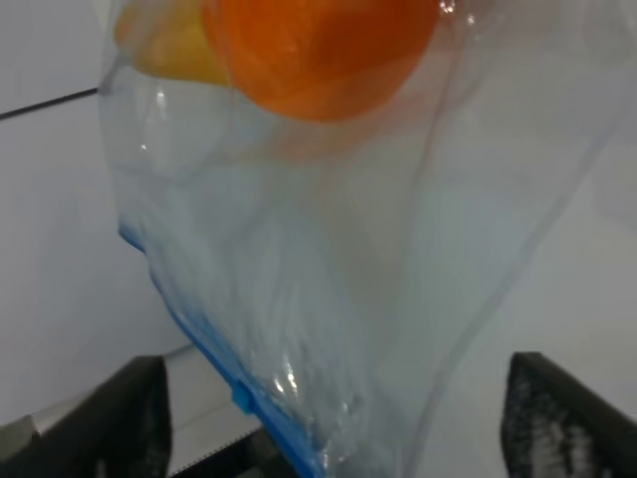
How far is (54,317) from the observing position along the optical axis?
0.770 meters

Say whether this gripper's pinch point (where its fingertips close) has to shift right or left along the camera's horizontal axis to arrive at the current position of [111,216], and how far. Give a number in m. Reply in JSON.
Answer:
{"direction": "left", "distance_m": 0.266}

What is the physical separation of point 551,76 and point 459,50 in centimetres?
3.9

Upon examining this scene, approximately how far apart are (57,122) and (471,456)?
62.1 centimetres

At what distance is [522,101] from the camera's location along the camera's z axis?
0.637ft

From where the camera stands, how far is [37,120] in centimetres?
71.7

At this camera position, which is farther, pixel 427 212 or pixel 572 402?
pixel 427 212

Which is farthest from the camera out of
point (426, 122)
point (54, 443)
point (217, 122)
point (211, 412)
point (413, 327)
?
point (211, 412)

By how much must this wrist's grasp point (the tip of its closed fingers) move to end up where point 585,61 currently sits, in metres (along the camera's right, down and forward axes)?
(0.071, -0.081, 0.049)

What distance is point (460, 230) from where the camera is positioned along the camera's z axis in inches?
9.78

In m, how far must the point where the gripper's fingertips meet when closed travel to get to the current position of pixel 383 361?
0.239

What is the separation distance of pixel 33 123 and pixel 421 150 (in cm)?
60.8

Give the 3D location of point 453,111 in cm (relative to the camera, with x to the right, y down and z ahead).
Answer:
(5.1, -4.9, 22.4)

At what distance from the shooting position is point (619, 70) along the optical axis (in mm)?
161

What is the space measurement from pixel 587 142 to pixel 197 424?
46.73 inches

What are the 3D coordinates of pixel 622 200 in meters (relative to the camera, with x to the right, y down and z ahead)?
(0.089, -0.012, 0.176)

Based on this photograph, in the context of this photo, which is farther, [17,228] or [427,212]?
[17,228]

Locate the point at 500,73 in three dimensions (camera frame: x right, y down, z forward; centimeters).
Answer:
(6.0, -5.5, 19.7)

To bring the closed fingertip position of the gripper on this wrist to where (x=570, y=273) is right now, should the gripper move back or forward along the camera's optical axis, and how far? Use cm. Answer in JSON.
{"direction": "forward", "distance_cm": 8.5}

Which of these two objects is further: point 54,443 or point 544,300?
point 544,300

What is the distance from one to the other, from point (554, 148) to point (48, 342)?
2.410 ft

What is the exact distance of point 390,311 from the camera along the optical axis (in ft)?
1.079

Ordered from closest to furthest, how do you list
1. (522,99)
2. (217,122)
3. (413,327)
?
(522,99) → (413,327) → (217,122)

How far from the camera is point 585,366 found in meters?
0.215

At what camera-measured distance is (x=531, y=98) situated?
7.51 inches

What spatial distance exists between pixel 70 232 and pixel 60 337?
0.452ft

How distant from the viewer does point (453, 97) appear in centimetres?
22.1
